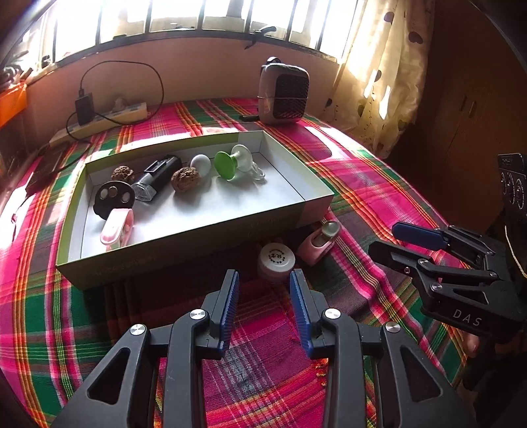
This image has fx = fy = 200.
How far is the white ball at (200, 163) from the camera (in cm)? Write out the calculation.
Physical size: about 2.5 cm
Endpoints: (194, 156), (209, 173)
Size in pixels = sqrt((209 - 194)^2 + (173 - 156)^2) = 23 px
Depth = focal length * physical size / size in pixels = 200 * 2.5 / 23 = 21.7 cm
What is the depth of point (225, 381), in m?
0.096
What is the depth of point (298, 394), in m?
0.095
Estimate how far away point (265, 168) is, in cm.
25.7
